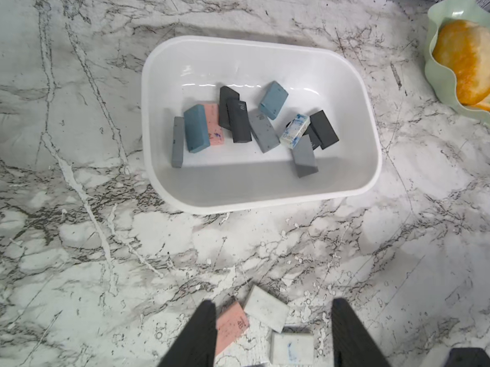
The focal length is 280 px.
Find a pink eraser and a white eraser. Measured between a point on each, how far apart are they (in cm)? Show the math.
Pink eraser: pixel (212, 108), depth ≈ 30.9 cm
White eraser: pixel (264, 307), depth ≈ 27.3 cm
Difference in the image plane ≈ 19.6 cm
Depth difference = 30.9 − 27.3 = 3.6 cm
Distance = √(difference in the image plane² + depth difference²) = √(19.6² + 3.6²) = 19.9 cm
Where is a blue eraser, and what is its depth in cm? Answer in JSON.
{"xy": [275, 96], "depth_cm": 33.5}
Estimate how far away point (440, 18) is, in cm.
45.4
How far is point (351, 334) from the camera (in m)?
0.076
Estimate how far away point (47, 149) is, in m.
0.254
